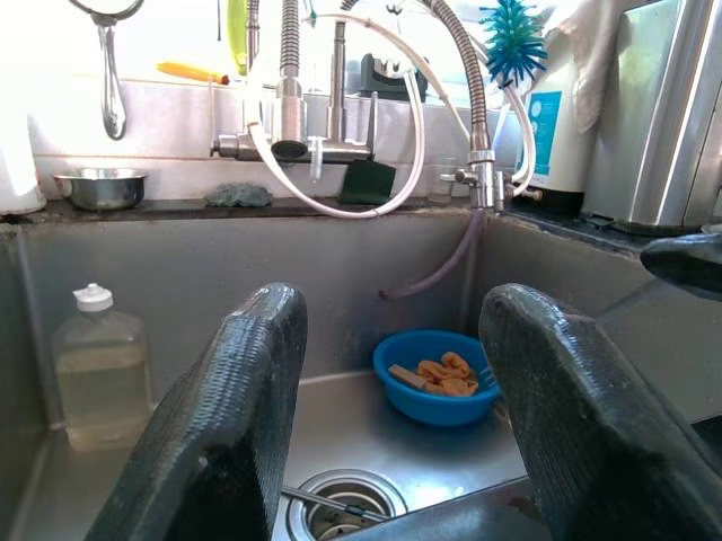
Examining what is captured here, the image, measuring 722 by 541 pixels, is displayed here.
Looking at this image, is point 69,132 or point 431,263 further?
point 431,263

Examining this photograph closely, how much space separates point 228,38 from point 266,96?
70 mm

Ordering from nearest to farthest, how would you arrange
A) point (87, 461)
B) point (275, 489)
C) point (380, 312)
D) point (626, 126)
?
point (275, 489) < point (87, 461) < point (626, 126) < point (380, 312)

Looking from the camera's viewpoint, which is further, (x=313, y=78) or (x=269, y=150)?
(x=313, y=78)

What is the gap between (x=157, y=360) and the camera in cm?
48.8

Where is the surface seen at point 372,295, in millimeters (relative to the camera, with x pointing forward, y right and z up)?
(579, 11, -35)

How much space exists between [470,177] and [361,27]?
23.1 cm

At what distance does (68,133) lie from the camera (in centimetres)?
45.6

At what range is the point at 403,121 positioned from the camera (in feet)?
1.933

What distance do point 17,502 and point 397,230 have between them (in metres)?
0.450

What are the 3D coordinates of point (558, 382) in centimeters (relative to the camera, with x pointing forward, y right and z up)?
(6.7, 2.9, -1.7)

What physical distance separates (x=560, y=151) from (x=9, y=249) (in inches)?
23.14

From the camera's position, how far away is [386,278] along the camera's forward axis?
1.901 ft

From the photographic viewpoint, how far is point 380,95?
60.0cm

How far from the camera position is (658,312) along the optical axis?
38.9 cm

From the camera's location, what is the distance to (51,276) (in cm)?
42.3

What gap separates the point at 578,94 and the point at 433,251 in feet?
0.821

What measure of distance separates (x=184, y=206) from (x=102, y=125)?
11.8 cm

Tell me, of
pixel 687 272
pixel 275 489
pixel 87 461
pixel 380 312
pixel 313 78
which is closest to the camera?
pixel 275 489

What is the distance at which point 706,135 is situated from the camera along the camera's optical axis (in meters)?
0.446

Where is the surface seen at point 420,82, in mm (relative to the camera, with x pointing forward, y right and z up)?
(602, 76, 250)

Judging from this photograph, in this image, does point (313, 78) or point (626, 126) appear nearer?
point (626, 126)

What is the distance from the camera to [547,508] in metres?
0.072
